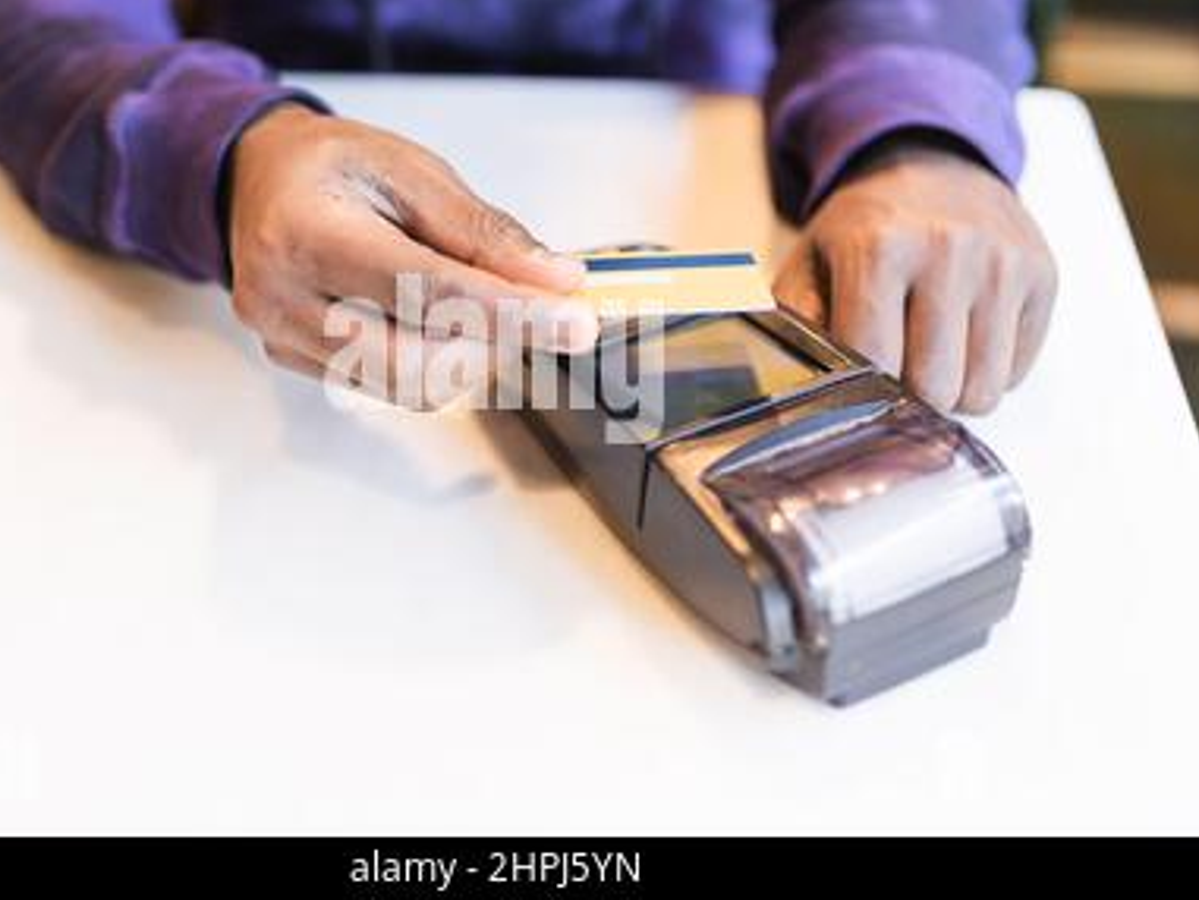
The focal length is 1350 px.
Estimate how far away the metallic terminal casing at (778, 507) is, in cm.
32.3
